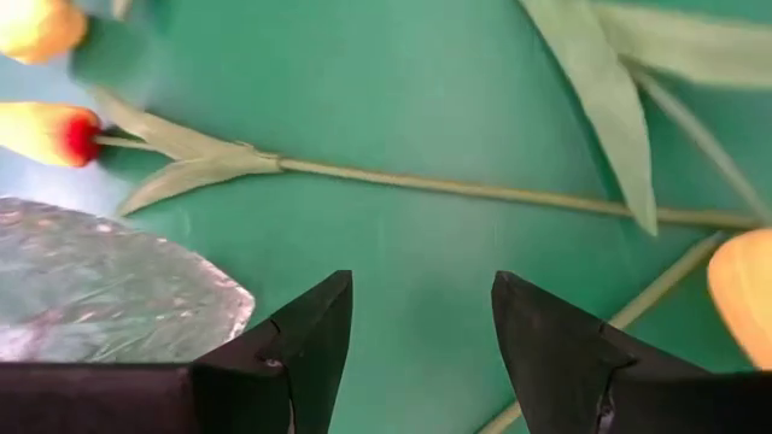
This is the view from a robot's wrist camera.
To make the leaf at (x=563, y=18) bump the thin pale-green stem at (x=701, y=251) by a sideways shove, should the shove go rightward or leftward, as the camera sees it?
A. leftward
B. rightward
B. rightward
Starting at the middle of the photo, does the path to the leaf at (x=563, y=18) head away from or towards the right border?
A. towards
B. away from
A. towards
